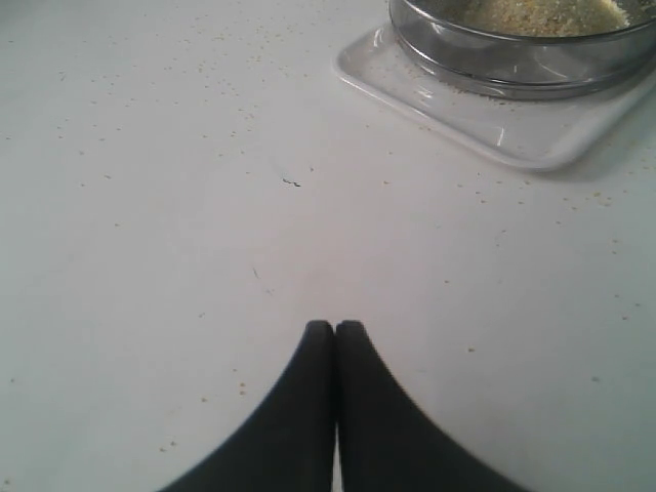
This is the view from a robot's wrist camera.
**So how far away from us is point 374,233 in this picture?**
274 millimetres

**In this picture, how far from the camera is the tray at 493,128?**
323 millimetres

**please estimate depth for point 323,372**
90 millimetres

